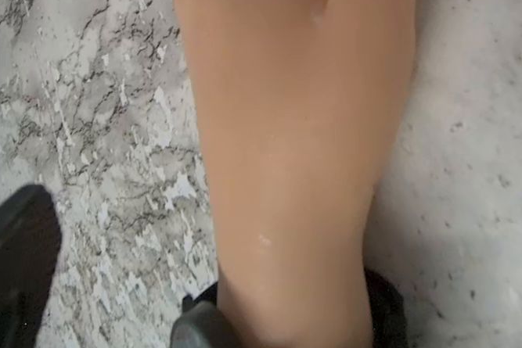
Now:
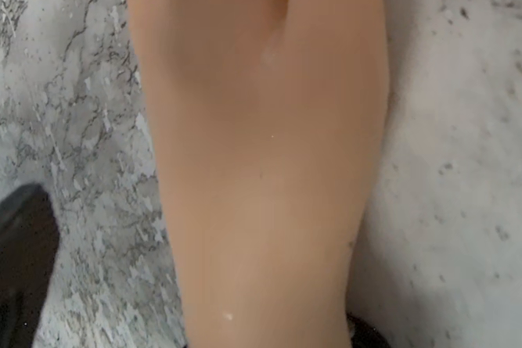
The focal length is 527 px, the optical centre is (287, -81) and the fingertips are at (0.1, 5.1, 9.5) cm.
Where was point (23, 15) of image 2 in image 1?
out of view
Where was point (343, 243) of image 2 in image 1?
[368, 187]
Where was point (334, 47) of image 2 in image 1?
[374, 10]
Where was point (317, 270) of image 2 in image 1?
[345, 206]
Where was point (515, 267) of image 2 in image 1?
[514, 210]
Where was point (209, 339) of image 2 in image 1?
[245, 262]
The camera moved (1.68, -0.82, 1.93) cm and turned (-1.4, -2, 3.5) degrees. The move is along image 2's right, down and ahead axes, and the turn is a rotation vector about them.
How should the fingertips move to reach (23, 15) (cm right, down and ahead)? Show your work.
Match in image 1: out of view, so can't triangulate
Depth by eye: about 29.8 cm
Right of the camera: about -15.0 cm
Down from the camera: about 5.1 cm
From the fingertips = (right, down, depth) - fingertips = (-15.0, 5.1, 29.8) - (0.1, 5.1, 9.5) = (-15.1, 0.0, 20.3) cm
Between the fingers? no
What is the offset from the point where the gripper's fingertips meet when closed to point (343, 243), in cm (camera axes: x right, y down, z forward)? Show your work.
Match in image 1: (368, 187)
Lens distortion: small
Without the rotation = (368, 187) rotated by (1.4, 2, -3.5) degrees = (402, 167)
Disparity in y = 167 - 243 = -76 px
Pixels from centre = 167 - (-81) = 248 px
Depth = (focal length * move down - pixels from centre * move ahead) / disparity = (527 * (-0.82) - 248 * 1.93) / (-76) = (-432.14 - 478.64) / (-76) = -910.78 / (-76) = 12.0 cm
Right of the camera: about 1.3 cm
Down from the camera: about 6.9 cm
From the fingertips = (right, down, depth) - fingertips = (1.3, 6.9, 12.0) - (0.1, 5.1, 9.5) = (1.2, 1.8, 2.5) cm
Between the fingers? no
